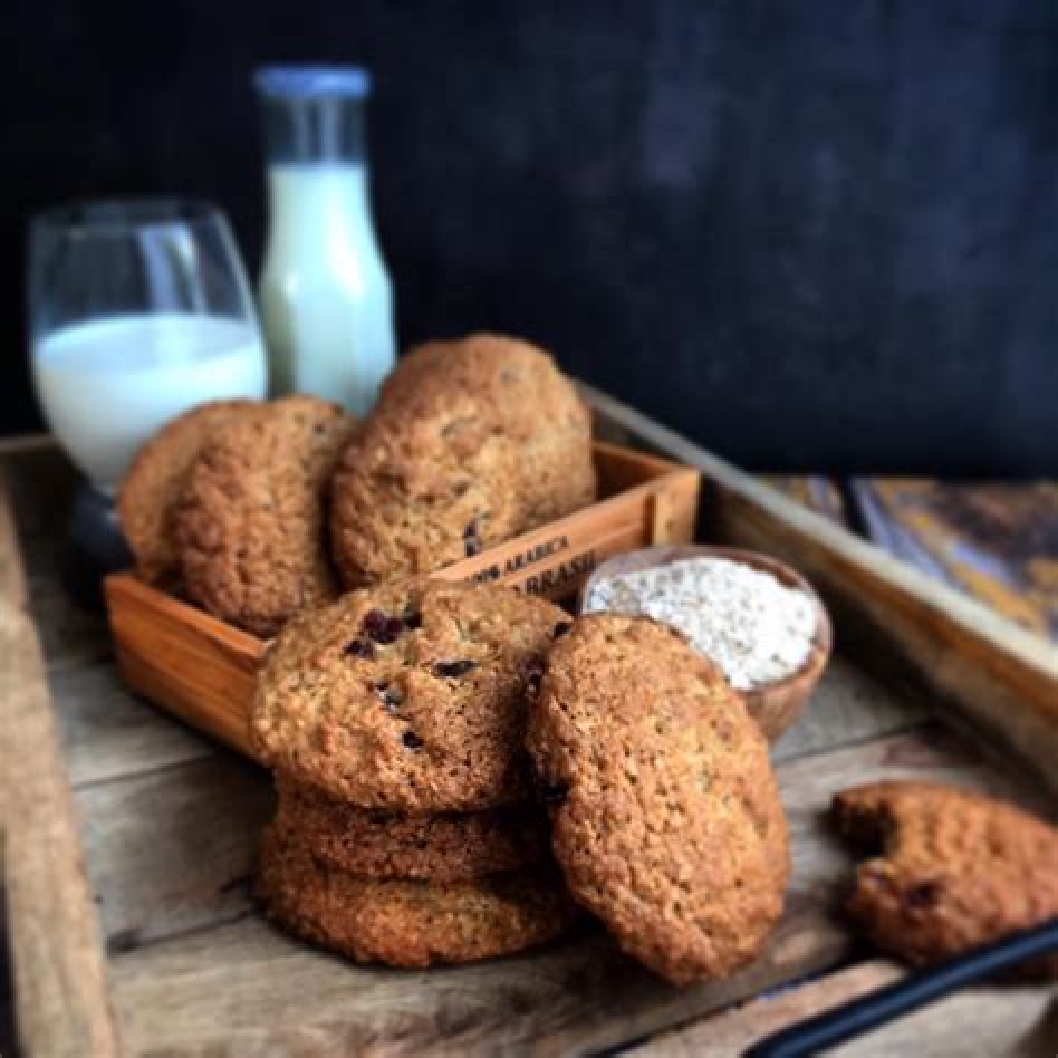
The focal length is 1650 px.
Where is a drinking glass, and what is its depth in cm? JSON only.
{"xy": [130, 342], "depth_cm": 57.2}
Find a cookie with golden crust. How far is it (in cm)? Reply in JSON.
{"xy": [661, 797], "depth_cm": 38.5}
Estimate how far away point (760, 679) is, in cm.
44.7
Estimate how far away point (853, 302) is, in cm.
80.4
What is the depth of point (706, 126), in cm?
75.4
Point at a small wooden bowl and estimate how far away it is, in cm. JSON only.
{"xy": [771, 695], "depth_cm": 44.1}
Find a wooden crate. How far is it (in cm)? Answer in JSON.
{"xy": [525, 561], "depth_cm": 49.3}
